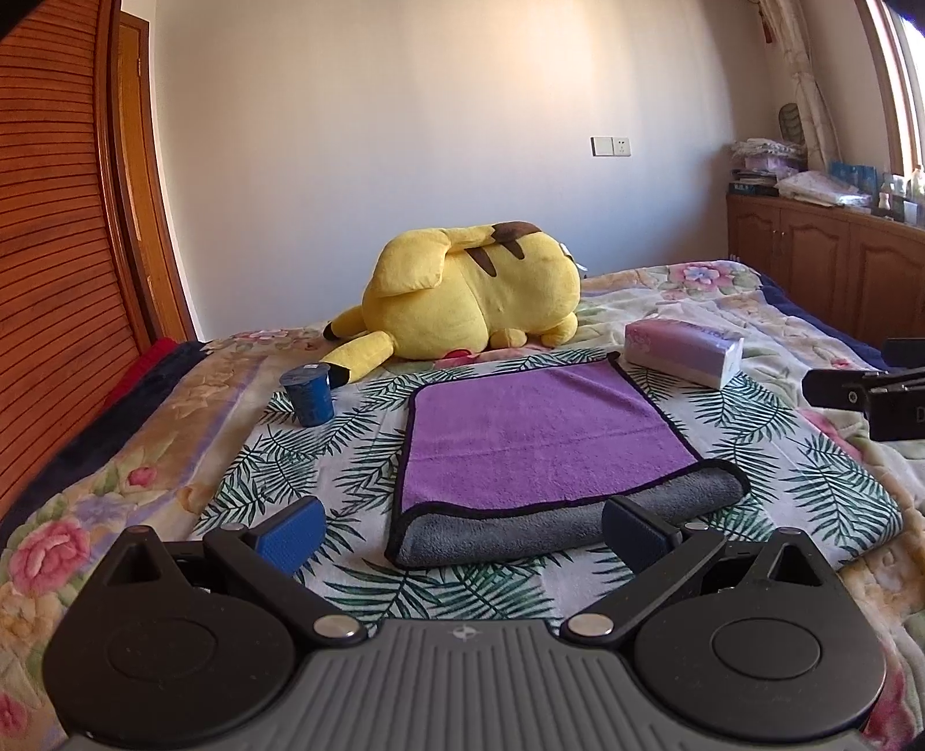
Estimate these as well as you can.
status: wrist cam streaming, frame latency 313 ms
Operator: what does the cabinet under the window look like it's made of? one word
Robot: Wood
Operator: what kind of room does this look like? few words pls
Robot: a bedroom
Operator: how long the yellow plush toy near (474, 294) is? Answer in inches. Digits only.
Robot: 14.4
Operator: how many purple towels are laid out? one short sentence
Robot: There is one purple towel.
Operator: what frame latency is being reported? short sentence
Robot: The frame latency is 313 ms.
